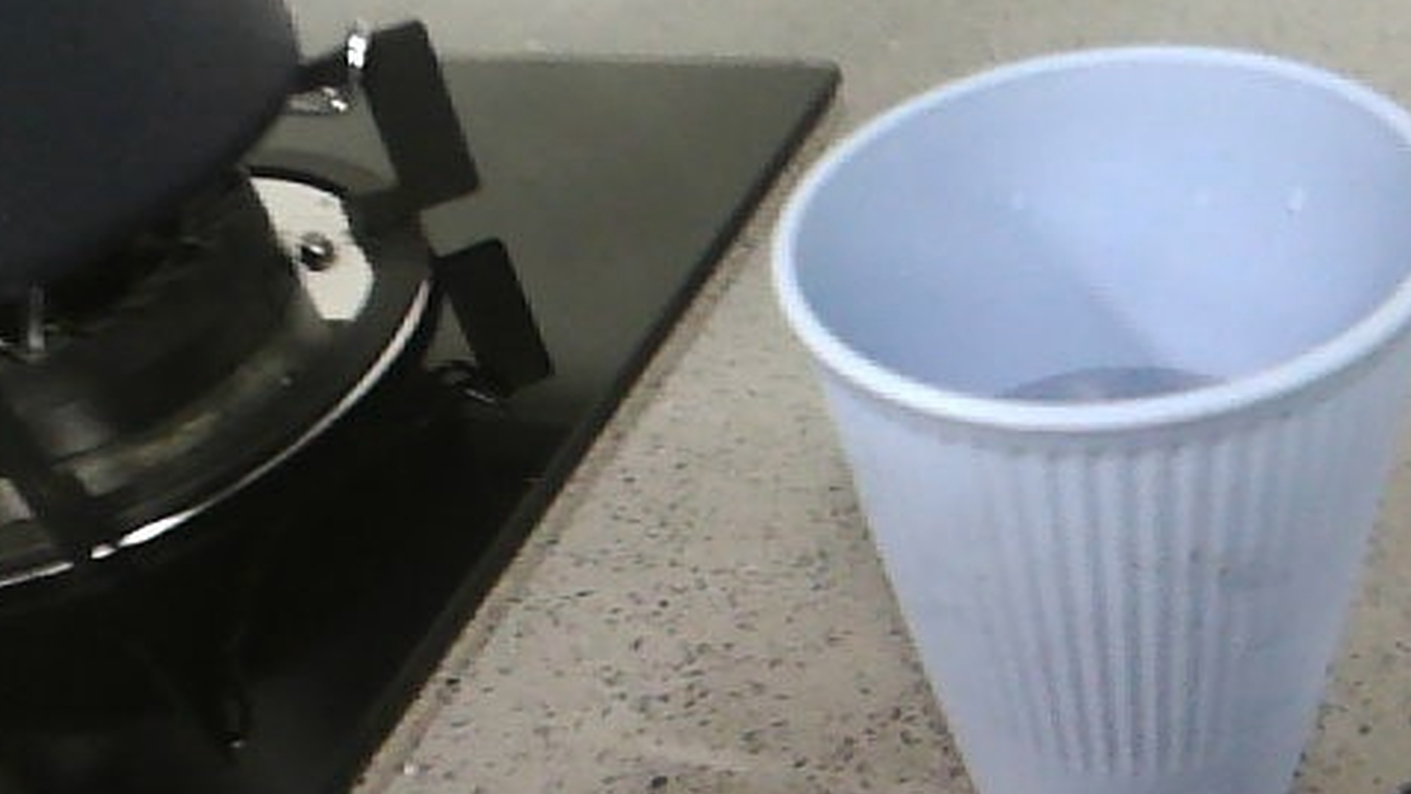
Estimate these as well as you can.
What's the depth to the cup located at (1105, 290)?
220 mm
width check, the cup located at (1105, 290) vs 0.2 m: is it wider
nope
